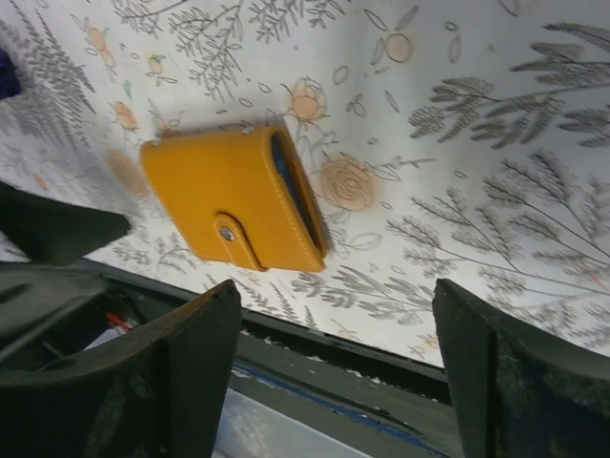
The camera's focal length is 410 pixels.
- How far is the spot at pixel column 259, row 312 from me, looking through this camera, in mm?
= 317
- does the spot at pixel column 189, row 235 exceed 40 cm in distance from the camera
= no
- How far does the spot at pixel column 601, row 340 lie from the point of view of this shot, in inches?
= 5.9
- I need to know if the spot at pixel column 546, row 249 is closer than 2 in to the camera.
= no
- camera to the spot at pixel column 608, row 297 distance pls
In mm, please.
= 138
